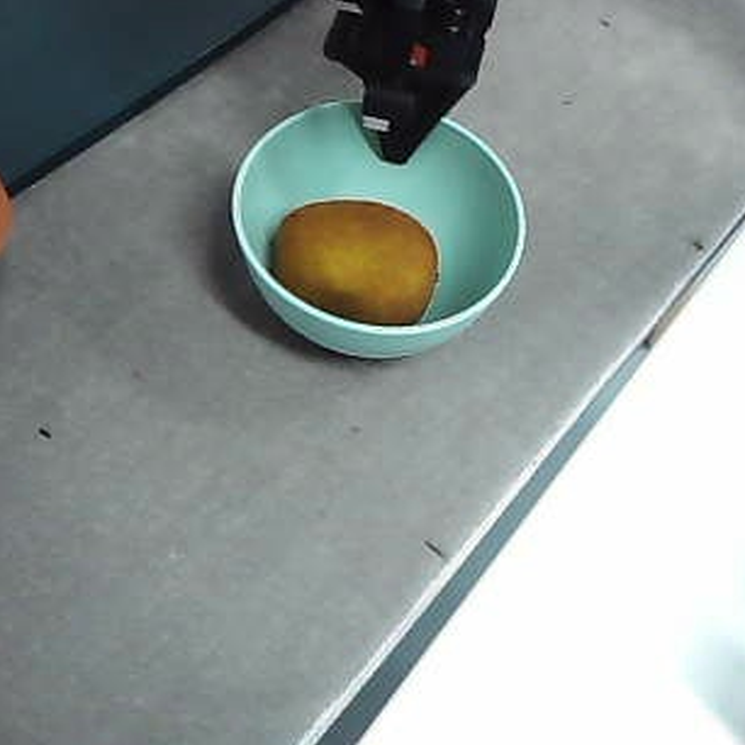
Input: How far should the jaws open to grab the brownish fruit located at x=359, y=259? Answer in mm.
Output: About 70 mm.
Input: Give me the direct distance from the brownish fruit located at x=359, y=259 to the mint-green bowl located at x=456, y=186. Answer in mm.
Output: About 73 mm.
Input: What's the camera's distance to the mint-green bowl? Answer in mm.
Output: About 503 mm.
